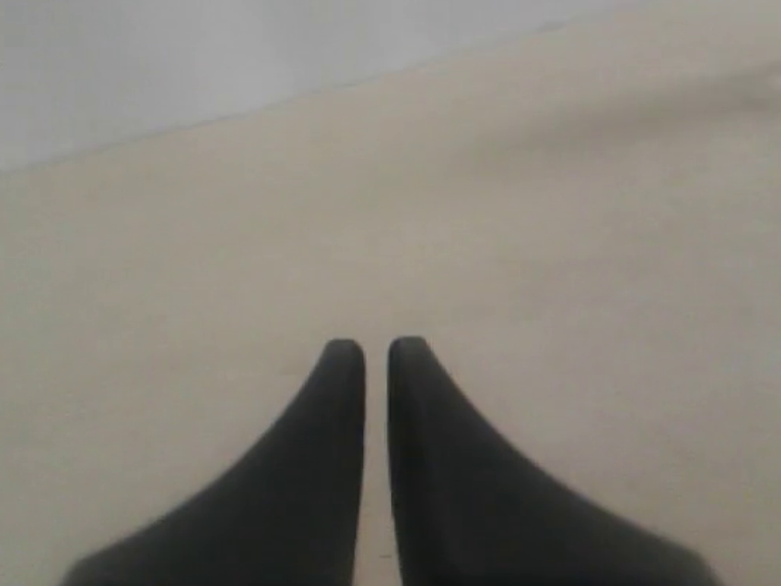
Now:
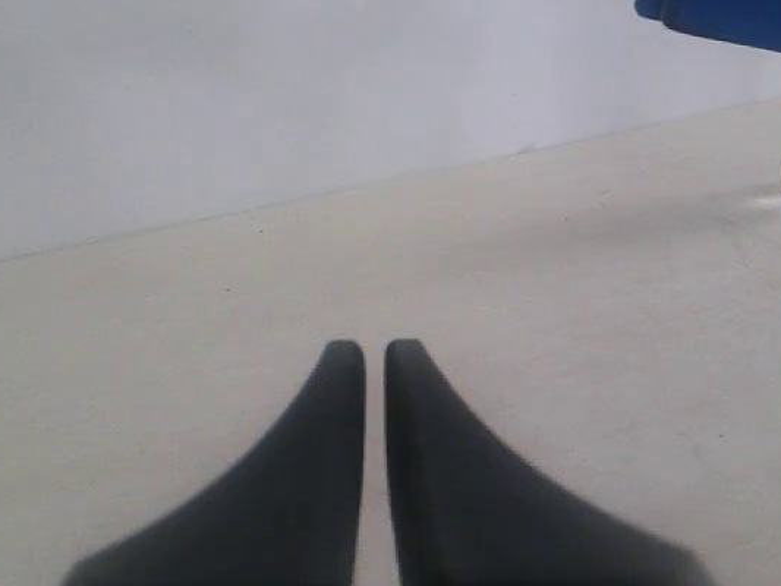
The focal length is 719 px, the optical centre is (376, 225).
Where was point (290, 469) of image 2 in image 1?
on the gripper
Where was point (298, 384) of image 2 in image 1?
[378, 284]
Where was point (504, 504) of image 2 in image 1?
on the gripper
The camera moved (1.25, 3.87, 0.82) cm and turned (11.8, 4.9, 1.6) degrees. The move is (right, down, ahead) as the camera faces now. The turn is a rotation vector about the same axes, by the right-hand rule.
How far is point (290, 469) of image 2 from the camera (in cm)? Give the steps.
In image 1: it moves with the camera, so can't triangulate
Estimated depth ≈ 7.5 cm
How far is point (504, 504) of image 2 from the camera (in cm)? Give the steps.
In image 1: it moves with the camera, so can't triangulate
Estimated depth ≈ 6.9 cm
